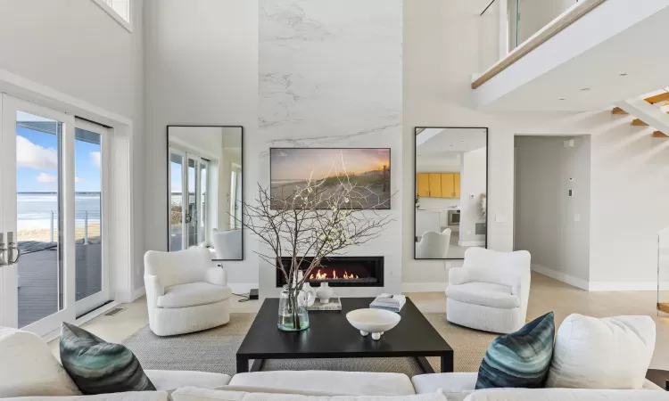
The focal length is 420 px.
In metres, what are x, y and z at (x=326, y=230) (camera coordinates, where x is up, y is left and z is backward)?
(-0.19, 0.05, -2.75)

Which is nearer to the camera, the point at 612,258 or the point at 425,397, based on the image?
the point at 425,397

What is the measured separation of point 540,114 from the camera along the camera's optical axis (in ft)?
18.9

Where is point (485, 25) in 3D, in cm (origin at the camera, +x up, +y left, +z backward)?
(236, -203, -571)

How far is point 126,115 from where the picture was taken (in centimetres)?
505

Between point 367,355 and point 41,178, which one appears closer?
point 367,355

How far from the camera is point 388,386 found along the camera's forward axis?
1854 mm

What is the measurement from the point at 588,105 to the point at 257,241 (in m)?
4.44

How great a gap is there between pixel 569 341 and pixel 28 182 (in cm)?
405

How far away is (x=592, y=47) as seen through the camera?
3.10 metres

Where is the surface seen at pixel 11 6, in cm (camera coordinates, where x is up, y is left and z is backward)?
(141, 235, -308)

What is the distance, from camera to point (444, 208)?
5676 millimetres

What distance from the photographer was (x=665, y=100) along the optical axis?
504cm

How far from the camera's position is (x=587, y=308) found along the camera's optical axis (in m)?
4.82

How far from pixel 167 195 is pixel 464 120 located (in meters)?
4.11

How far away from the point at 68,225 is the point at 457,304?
12.5 feet

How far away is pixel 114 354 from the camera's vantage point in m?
1.46

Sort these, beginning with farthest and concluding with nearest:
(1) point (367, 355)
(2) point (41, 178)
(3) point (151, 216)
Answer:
(3) point (151, 216) → (2) point (41, 178) → (1) point (367, 355)

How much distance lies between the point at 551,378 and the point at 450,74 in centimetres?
490

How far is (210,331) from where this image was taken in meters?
3.92

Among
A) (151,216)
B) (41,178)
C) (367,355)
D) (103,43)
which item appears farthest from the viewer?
(151,216)

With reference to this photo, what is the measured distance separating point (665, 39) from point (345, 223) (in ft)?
11.3

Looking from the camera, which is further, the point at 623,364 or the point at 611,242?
the point at 611,242
